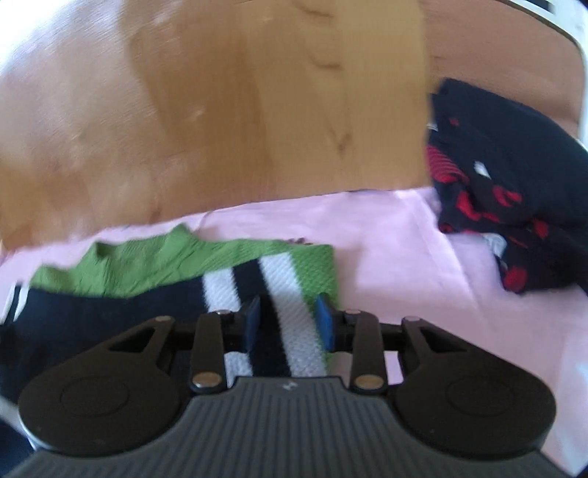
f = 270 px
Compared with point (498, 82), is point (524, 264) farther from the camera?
no
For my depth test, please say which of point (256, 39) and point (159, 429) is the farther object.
point (256, 39)
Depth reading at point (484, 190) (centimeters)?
18.7 centimeters
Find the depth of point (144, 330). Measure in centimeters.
7.8 centimeters
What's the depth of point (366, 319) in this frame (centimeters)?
9.2 centimeters
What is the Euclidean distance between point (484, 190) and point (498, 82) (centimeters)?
16.6 centimeters
